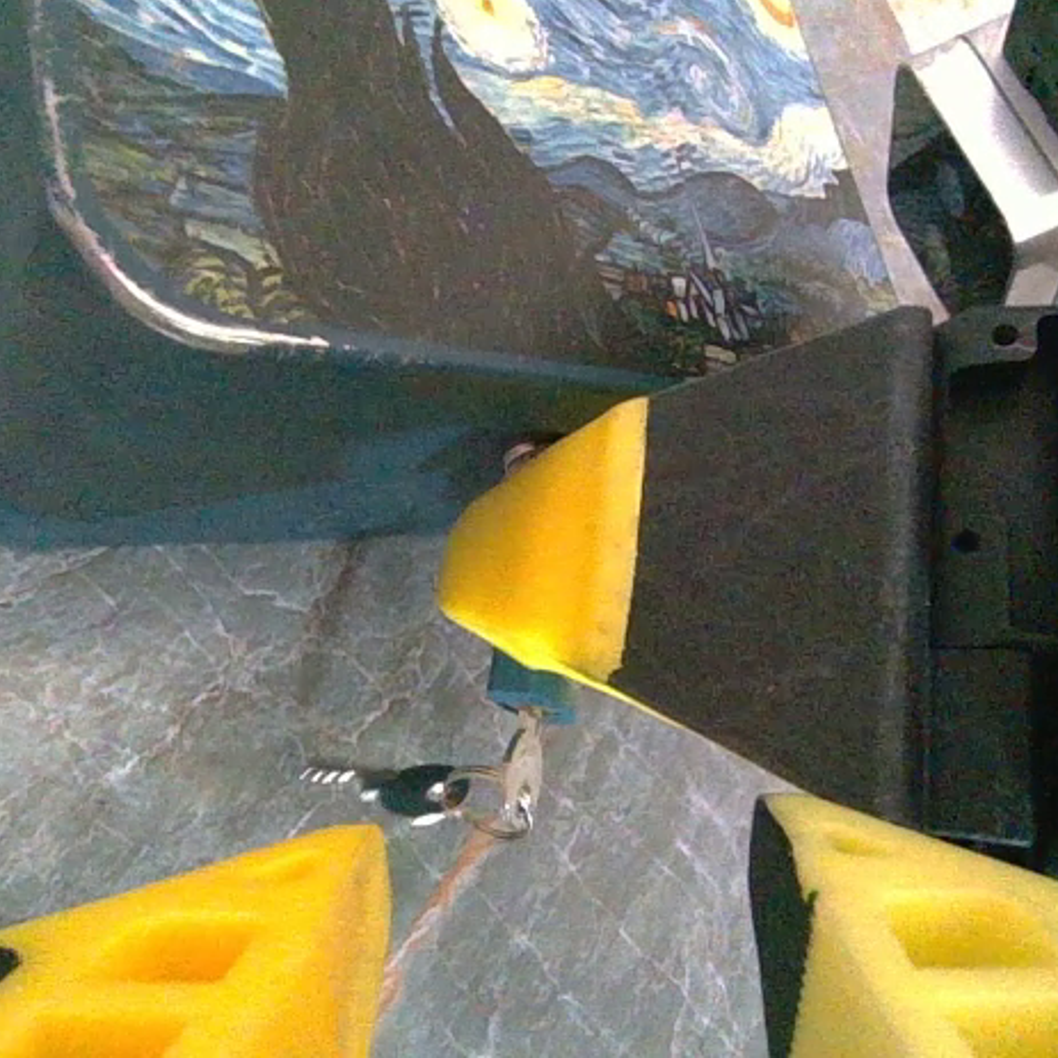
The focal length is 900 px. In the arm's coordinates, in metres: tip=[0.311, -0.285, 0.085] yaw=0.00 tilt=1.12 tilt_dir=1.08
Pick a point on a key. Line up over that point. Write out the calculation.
Key: pixel (396, 787)
Where the gripper would land: (257, 885)
Offset right in the picture ~ 0.021 m
Offset up in the picture ~ 0.017 m
Picture right, in the arm's axes = (cos(yaw), sin(yaw)) = (cos(0.00), sin(0.00)) = (1.000, 0.000)
Picture up, in the arm's axes = (-sin(yaw), cos(yaw)) = (0.000, 1.000)
Move = offset right * picture right + offset up * picture up = 0.021 * (1.000, 0.000) + 0.017 * (0.000, 1.000) = (0.021, 0.017) m
Goal = tip + move = (0.311, -0.285) + (0.021, 0.017) = (0.332, -0.268) m
Distance to move = sqrt(0.021**2 + 0.017**2) = 0.027 m
Lined up already (within 0.02 m)? 0.027 >= 0.02, so no
